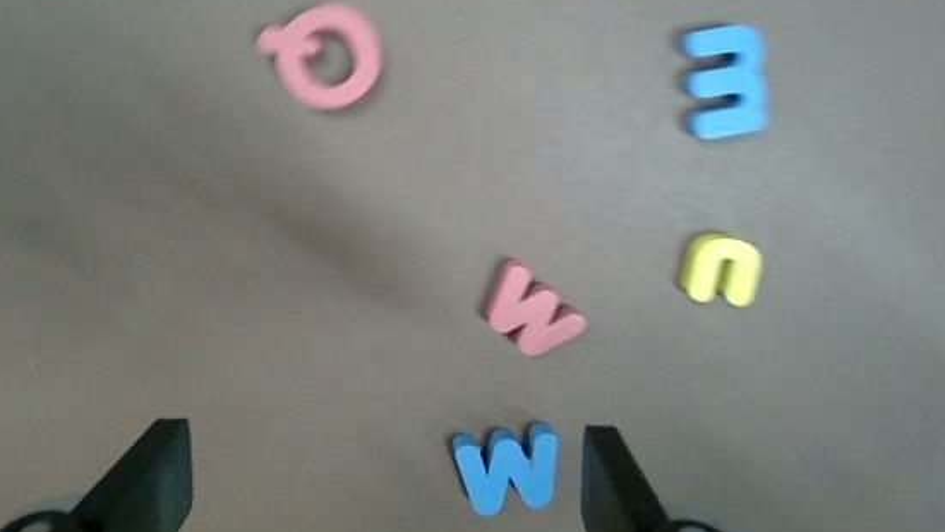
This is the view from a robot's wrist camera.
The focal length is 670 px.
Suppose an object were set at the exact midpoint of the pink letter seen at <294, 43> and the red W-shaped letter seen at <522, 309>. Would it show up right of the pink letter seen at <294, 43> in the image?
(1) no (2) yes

(2)

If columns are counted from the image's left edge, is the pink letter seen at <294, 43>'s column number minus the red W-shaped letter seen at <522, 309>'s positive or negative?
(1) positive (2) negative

(2)

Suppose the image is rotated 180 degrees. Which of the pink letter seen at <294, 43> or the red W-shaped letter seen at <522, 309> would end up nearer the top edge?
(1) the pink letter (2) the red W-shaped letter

(2)

